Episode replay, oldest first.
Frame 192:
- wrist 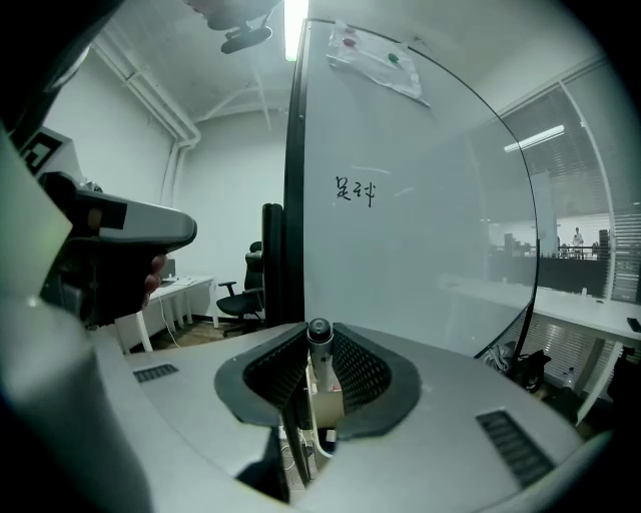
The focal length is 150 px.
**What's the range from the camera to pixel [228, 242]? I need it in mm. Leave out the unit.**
1964

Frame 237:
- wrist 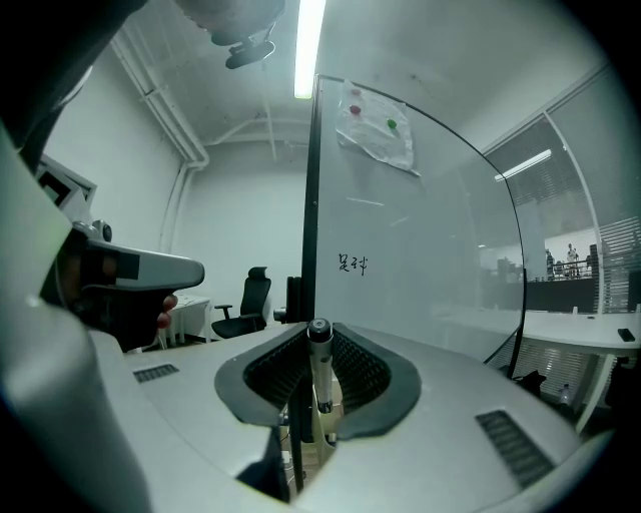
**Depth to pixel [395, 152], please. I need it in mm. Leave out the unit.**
282

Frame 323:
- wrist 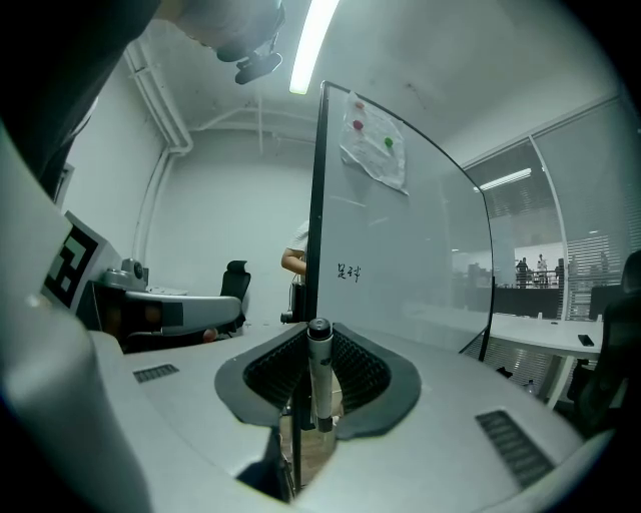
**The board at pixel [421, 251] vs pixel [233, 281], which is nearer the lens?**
board at pixel [421, 251]

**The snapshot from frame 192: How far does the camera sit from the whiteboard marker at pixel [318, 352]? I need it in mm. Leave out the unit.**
96

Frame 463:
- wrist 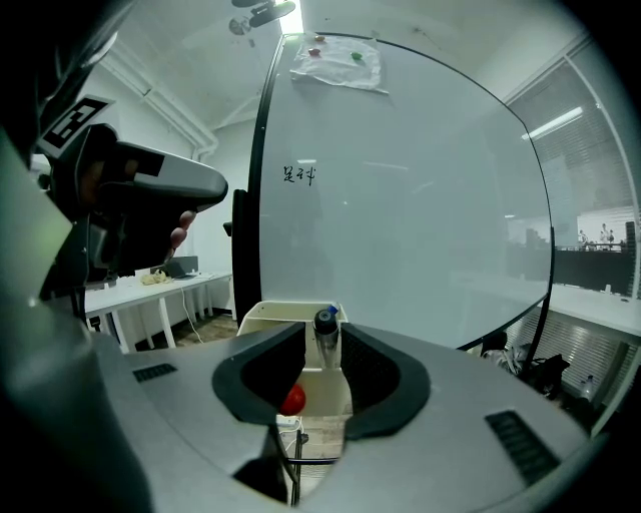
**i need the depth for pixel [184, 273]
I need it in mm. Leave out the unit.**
1709

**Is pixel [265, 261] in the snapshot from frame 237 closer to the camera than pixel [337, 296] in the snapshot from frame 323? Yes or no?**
No

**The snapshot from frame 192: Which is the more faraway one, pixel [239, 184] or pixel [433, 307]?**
pixel [239, 184]

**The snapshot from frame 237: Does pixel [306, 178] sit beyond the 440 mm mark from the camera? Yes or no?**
No

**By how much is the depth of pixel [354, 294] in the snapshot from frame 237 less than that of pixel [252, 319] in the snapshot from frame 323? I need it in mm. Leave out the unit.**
1706

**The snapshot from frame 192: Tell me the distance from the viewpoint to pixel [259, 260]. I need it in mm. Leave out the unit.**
138

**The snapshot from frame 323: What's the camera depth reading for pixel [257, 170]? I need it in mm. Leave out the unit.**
2112

